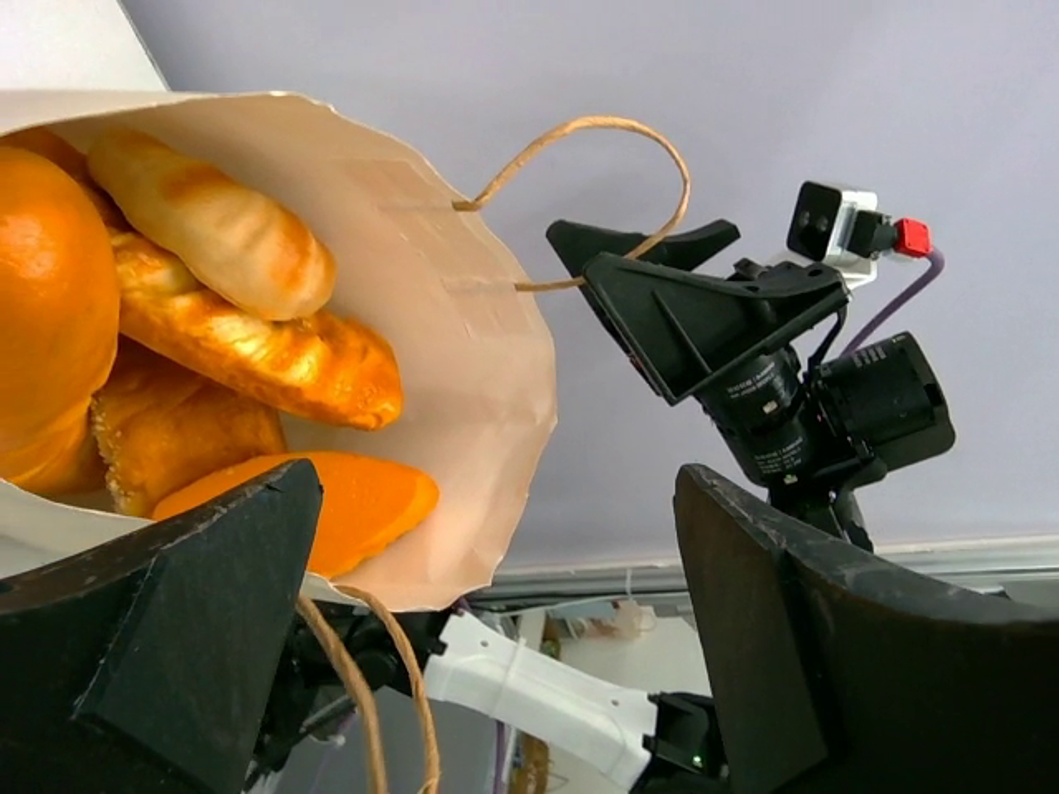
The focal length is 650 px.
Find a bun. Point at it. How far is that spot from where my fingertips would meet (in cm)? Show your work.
Where the fingertips would meet: at (493, 476), depth ≈ 14.9 cm
Bun: at (244, 247), depth ≈ 26.1 cm
Ahead = object depth - fingertip depth = 26.1 - 14.9 = 11.2 cm
Right of the fingertips ≈ -10.5 cm
Down from the fingertips ≈ -8.0 cm
Distance = √(ahead² + right² + down²) = √(11.2² + (-10.5)² + (-8.0)²) = 17.3 cm
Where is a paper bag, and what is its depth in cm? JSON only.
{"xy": [424, 273], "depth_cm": 33.5}
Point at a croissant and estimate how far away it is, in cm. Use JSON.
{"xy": [321, 368], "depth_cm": 30.9}
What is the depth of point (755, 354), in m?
0.324
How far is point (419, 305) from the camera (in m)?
0.348
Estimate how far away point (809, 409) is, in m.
0.390
